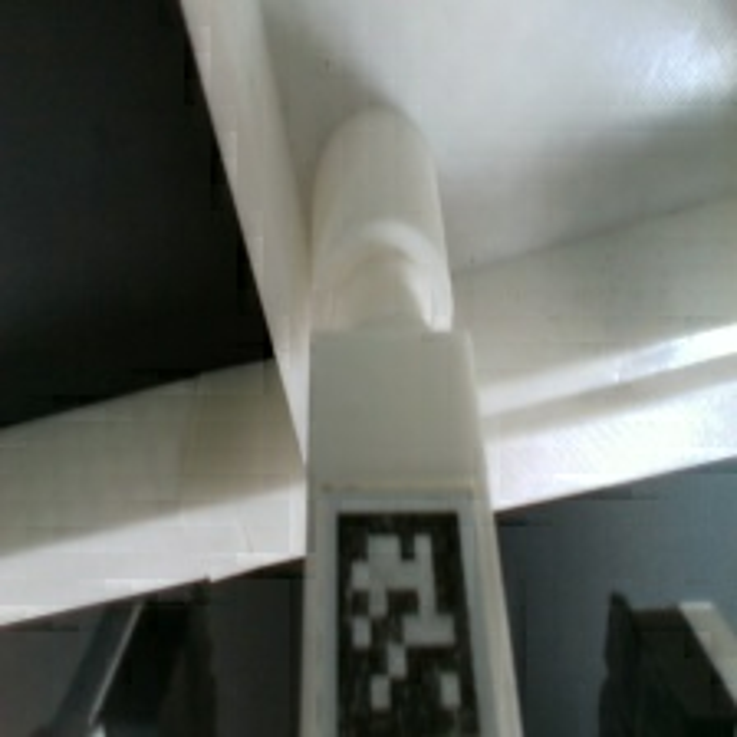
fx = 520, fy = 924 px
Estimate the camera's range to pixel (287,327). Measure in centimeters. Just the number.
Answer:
12.1
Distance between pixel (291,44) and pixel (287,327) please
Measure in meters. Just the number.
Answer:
0.037
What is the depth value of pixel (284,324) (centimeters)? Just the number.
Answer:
12.0
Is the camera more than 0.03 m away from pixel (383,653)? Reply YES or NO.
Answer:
YES
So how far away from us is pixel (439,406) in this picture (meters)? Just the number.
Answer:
0.080
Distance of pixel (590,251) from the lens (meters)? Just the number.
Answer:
0.146
